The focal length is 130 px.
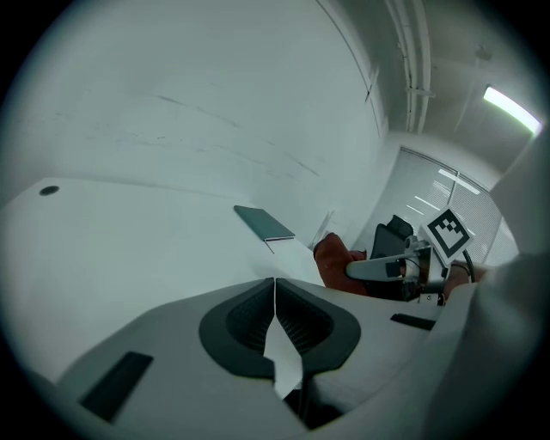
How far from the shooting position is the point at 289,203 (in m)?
0.907

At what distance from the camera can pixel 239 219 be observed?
44.7cm

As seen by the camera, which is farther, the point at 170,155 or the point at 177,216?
the point at 170,155

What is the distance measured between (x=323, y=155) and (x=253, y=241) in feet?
2.866

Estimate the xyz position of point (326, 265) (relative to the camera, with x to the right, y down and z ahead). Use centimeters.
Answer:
(8.4, 7.5, 19.8)

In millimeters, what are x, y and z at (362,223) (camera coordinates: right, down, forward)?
(1723, 68, 2304)

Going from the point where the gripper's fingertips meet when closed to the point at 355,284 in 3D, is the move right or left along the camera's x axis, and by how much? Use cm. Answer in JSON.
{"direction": "right", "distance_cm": 11.1}

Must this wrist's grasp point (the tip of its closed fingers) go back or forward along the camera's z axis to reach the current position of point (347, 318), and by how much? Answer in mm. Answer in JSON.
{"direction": "back", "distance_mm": 59}

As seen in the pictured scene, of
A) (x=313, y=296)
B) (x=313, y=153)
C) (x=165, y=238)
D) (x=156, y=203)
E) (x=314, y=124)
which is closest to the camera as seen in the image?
(x=313, y=296)

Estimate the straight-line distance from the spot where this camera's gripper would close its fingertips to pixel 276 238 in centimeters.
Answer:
30.6

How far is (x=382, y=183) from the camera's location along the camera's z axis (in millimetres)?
2058

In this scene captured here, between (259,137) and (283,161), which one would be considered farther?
(283,161)

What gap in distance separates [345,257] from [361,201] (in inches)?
94.35

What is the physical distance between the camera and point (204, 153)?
44.3 cm

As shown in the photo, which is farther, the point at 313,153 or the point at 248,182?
the point at 313,153

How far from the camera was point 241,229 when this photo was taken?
0.391 m

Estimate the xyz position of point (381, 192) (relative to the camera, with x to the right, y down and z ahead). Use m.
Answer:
(2.070, -0.520, 2.088)

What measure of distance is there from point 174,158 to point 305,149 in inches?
27.95

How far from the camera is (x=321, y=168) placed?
0.952 meters

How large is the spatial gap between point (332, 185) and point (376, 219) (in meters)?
1.769

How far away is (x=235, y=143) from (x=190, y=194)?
11.27 inches

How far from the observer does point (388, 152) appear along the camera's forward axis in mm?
1788

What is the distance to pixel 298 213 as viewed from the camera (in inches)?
41.11

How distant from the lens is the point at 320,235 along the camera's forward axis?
1511 millimetres

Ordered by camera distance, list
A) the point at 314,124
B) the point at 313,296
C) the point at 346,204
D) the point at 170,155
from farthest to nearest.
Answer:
the point at 346,204 > the point at 314,124 > the point at 170,155 > the point at 313,296

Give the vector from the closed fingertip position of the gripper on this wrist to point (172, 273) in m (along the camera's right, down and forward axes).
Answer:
(-0.177, 0.035, 0.061)

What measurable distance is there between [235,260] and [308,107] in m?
0.857
